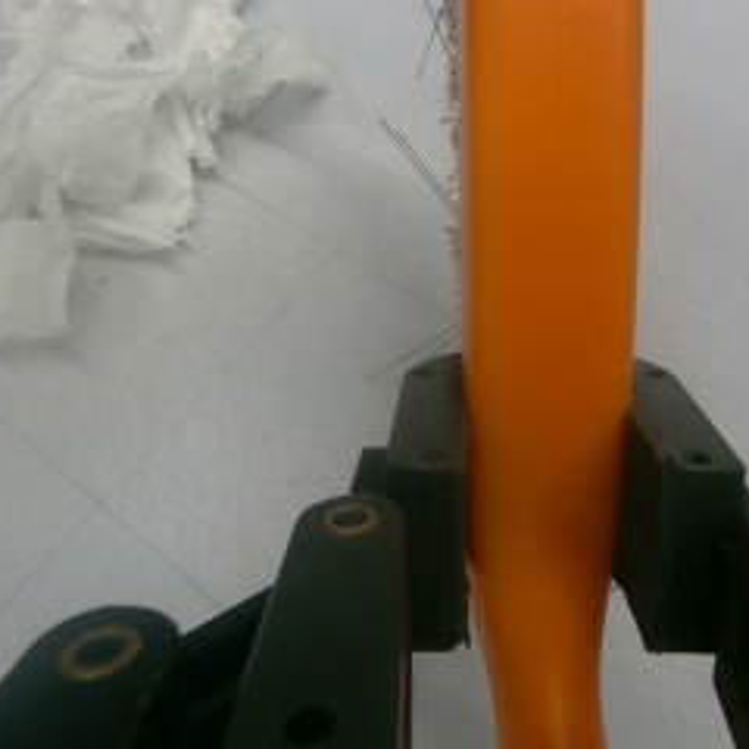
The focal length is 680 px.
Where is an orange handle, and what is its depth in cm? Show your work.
Location: (547, 282)
Opposite edges: (466, 374), (631, 374)
Span in the image = 631 - 466 = 165 px
True span: about 2.1 cm
Distance from the camera = focal length * true span / span in the image = 680 * 2.1 / 165 = 8.7 cm
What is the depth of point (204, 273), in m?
0.195
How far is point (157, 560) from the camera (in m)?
0.160
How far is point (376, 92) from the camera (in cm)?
22.5
